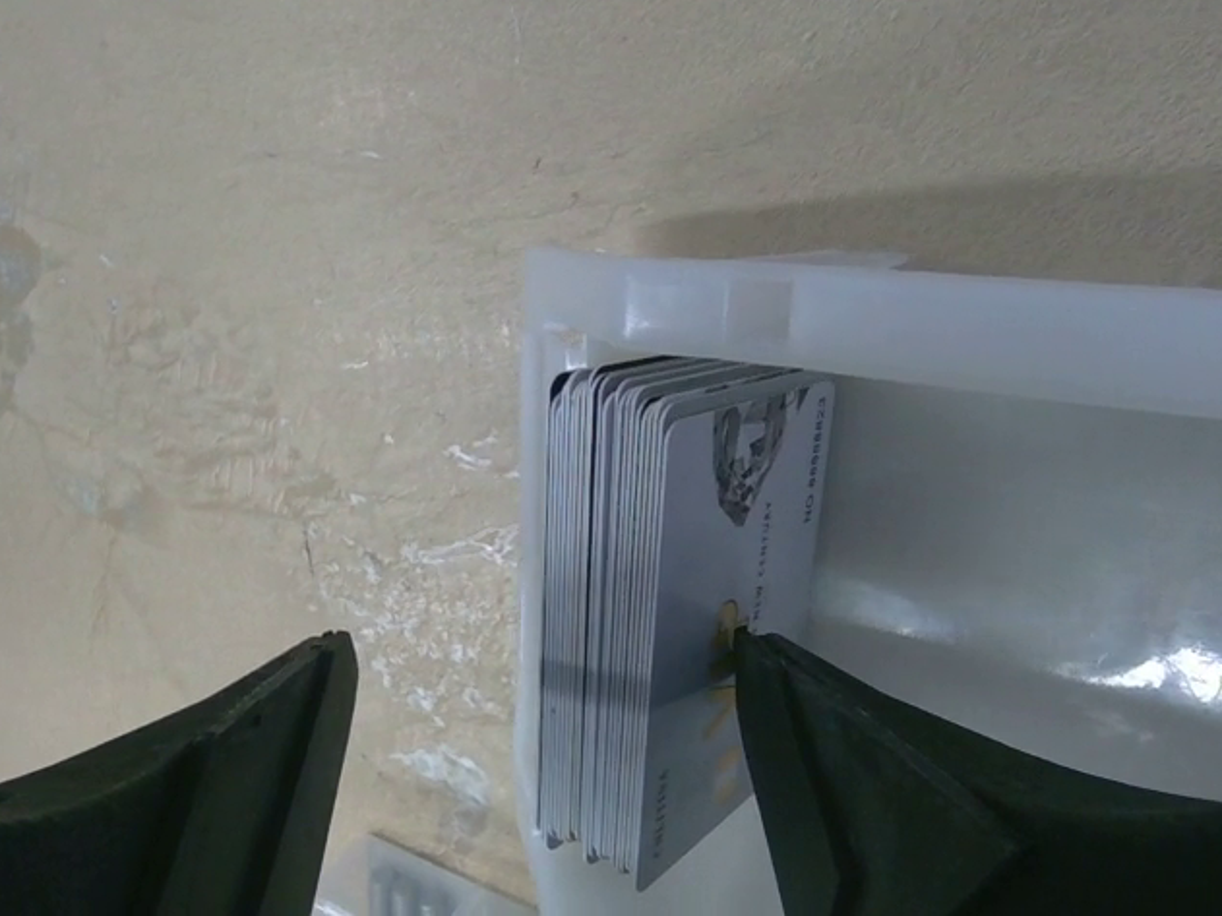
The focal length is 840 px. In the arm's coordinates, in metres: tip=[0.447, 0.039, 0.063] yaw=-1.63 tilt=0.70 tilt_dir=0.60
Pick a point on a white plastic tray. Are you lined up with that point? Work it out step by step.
White plastic tray: pixel (1075, 335)
Going straight down, the gripper lands at: (643, 529)
Offset right in the image ≈ 0.074 m
Offset up in the image ≈ 0.052 m
Image right, in the arm's axes = (cos(yaw), sin(yaw)) = (cos(-1.63), sin(-1.63)) = (-0.059, -0.998)
Image up, in the arm's axes = (-sin(yaw), cos(yaw)) = (0.998, -0.059)
Move = offset right × image right + offset up × image up = 0.074 × (-0.059, -0.998) + 0.052 × (0.998, -0.059) = (0.048, -0.077) m
New position = tip + move = (0.447, 0.039) + (0.048, -0.077) = (0.495, -0.038) m
Length of the move = √(0.048² + (-0.077)²) = 0.091 m
Lined up (within 0.02 m)? 0.091 ≥ 0.02, so no
